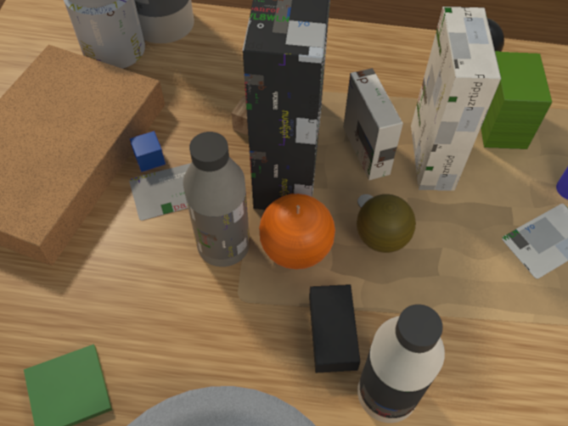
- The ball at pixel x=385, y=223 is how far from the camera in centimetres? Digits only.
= 57.3
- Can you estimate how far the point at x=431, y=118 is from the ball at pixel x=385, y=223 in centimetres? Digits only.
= 11.6
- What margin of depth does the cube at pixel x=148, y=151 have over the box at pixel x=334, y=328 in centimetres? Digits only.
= 10.0
